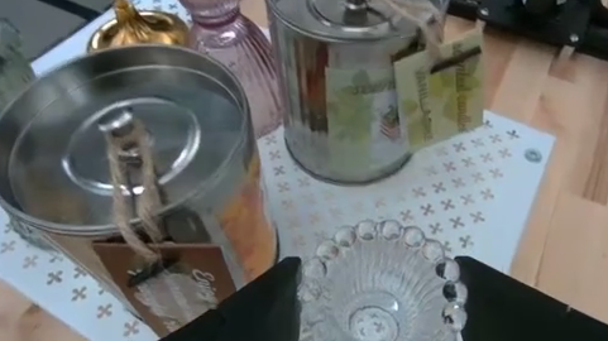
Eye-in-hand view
### 300mm forward along the gripper axis — would that still leave it short of the pinkish holder near (x=220, y=28)? Return a boolean.
false

### does the gripper need to shift right to line up with the white perforated board near (x=492, y=185)
Return a boolean.
true

### Alignment to the pinkish holder near (x=220, y=28), two components please: lateral and vertical. Measure in millimeters.
left by 73mm / up by 70mm

### Along the gripper's pointing direction, how far is the fingertip plane from the white perforated board near (x=492, y=185)? Measure in millimeters.
136mm

